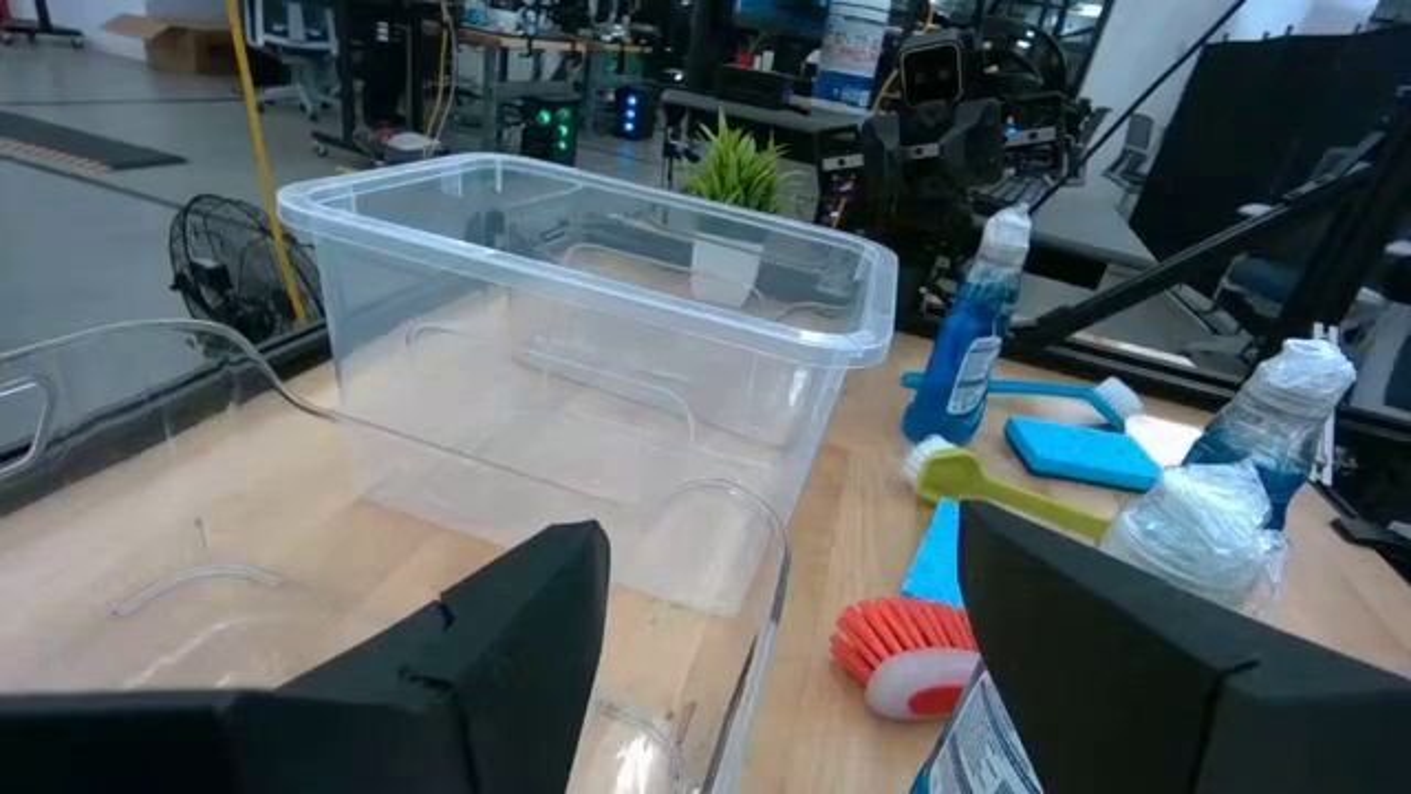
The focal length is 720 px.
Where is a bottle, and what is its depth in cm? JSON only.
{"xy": [942, 415], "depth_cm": 50.3}
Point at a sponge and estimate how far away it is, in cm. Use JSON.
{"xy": [1065, 451], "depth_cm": 51.8}
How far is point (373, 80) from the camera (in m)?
4.219
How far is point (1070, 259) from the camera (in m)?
1.046
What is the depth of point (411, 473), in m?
0.337
